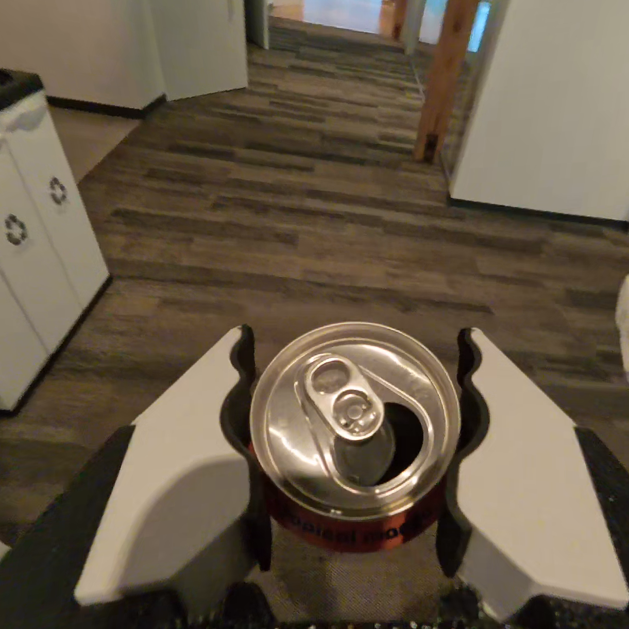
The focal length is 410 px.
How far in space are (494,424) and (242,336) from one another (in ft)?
0.254

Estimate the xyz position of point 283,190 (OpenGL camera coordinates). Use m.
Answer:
(-0.181, 0.759, -2.839)

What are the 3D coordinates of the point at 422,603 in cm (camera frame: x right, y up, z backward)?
(29.1, -78.7, -100.2)

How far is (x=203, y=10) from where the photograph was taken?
150.72 inches

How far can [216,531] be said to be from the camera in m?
0.066

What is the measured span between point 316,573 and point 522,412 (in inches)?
47.09

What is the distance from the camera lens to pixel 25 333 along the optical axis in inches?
57.83

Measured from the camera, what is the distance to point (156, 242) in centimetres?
227.2

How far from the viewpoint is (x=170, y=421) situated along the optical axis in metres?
0.094

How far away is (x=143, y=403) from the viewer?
148.9cm

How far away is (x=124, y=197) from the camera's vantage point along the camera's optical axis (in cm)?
260.5

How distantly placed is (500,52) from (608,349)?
1657 millimetres

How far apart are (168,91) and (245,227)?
2.088 meters

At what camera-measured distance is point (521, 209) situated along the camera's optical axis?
113.05 inches

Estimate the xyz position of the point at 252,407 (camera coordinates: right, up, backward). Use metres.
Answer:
(-0.016, -0.024, -0.105)

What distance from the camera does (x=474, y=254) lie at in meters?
2.427
